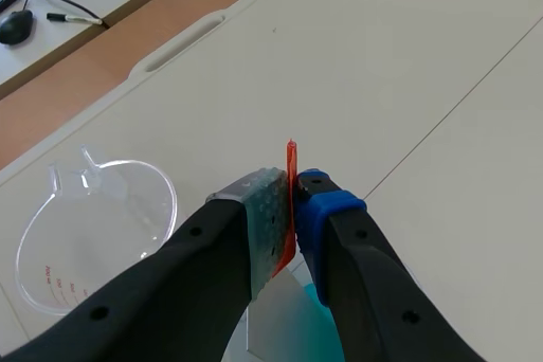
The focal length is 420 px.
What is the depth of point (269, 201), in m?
0.11
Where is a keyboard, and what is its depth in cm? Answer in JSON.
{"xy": [3, 0], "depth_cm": 89.4}
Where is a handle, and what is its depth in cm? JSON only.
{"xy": [151, 61], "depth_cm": 43.8}
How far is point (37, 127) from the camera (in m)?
0.72
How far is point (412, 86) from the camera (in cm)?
36.5
